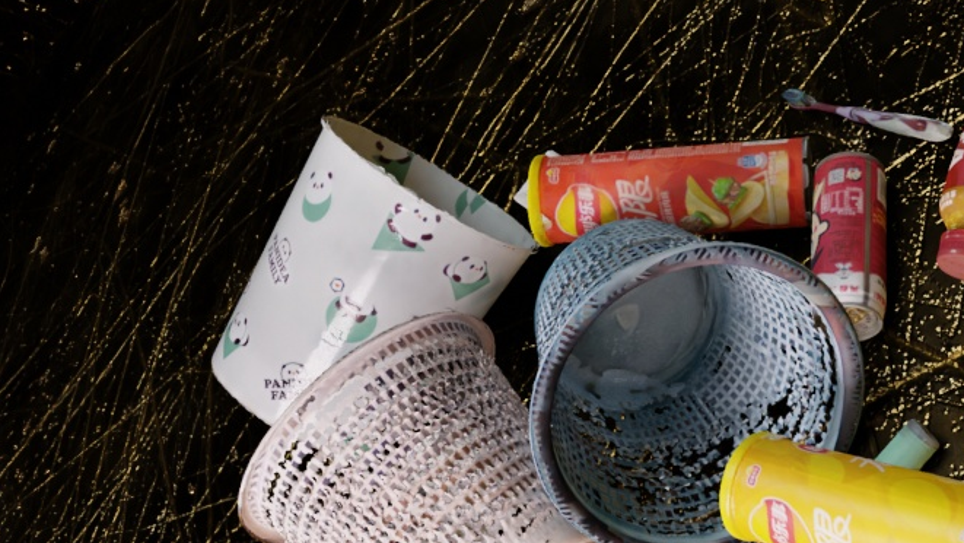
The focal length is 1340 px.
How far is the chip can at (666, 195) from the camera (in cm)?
103.2
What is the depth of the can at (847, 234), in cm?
96.2
